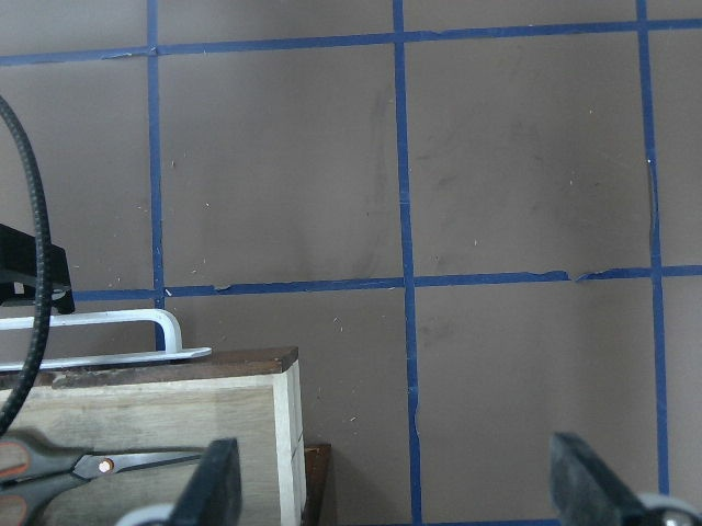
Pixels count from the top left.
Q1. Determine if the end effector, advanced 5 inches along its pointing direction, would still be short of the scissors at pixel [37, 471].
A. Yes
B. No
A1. A.

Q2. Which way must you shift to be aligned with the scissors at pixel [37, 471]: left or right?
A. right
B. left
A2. B.

